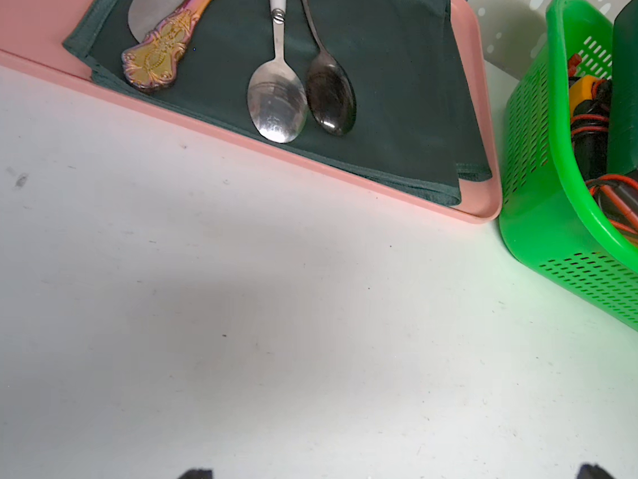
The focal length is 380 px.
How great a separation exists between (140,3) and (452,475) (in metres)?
0.32

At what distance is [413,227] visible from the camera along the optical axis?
0.28 meters

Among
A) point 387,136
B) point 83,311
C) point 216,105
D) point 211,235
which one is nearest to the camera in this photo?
point 83,311

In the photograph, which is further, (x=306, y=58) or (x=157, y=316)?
(x=306, y=58)

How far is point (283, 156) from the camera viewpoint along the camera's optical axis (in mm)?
253

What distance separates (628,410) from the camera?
11.02 inches

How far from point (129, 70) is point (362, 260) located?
0.16m

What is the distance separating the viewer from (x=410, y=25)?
349mm

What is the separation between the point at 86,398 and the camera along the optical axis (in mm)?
177

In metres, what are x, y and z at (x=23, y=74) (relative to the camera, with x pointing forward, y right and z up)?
(0.226, -0.140, 0.074)

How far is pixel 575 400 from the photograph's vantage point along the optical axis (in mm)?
264

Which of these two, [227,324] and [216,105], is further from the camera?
[216,105]

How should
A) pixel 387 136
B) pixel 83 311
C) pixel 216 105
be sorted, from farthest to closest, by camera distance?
pixel 387 136 > pixel 216 105 > pixel 83 311

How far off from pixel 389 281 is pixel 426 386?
2.67 inches

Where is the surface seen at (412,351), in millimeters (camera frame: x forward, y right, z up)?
(234, 61, -68)

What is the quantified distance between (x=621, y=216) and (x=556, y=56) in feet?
0.41

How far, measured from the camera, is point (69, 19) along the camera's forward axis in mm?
244

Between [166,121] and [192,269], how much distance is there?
84 millimetres

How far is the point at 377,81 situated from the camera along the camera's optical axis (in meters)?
0.31

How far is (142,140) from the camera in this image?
0.23 metres

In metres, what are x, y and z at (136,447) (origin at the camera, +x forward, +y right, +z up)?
(0.174, -0.075, -0.083)

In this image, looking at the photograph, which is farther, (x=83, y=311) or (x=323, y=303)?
(x=323, y=303)

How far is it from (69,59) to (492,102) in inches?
13.51
